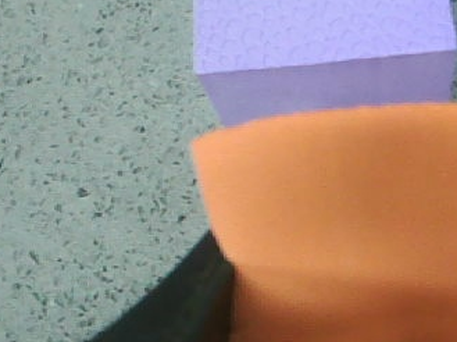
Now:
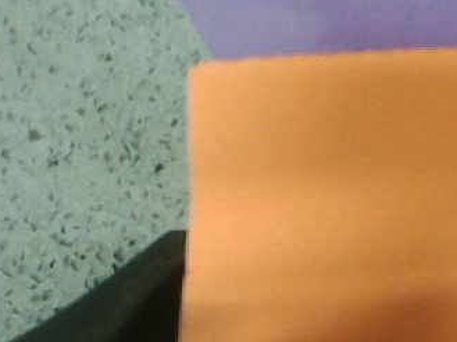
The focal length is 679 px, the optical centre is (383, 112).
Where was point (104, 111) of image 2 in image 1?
[138, 173]
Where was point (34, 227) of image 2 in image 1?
[81, 266]
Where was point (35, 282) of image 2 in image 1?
[82, 311]
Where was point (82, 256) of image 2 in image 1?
[120, 290]
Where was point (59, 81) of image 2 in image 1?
[102, 148]
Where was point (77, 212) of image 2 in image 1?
[116, 254]
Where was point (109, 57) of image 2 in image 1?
[142, 129]
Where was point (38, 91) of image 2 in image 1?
[85, 156]
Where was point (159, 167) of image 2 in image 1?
[181, 218]
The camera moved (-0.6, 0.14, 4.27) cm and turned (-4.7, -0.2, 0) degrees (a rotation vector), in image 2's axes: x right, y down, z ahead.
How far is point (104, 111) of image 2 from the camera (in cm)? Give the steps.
Same point in image 1: (138, 173)
Lens distortion: small
Without the rotation = (138, 173) rotated by (4.7, 0.2, 0) degrees = (142, 117)
Shift in x = 142 − 104 = 38 px
Pixels from centre = 142 − 383 = -241 px
Depth = (focal length × move right − pixels from centre × move ahead) ÷ shift = (679 × (-0.6) − (-241) × 4.27) ÷ 38 = (-407.4 − (-1029.07)) ÷ 38 = 621.67 ÷ 38 = 16.4 cm
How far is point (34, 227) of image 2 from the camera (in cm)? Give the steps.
Same point in image 1: (81, 266)
Lens distortion: small
Without the rotation = (81, 266) rotated by (4.7, 0.2, 0) degrees = (88, 208)
Shift in x = 88 − 34 = 54 px
Pixels from centre = 88 − 383 = -295 px
Depth = (focal length × move right − pixels from centre × move ahead) ÷ shift = (679 × (-0.6) − (-295) × 4.27) ÷ 54 = (-407.4 − (-1259.65)) ÷ 54 = 852.25 ÷ 54 = 15.8 cm
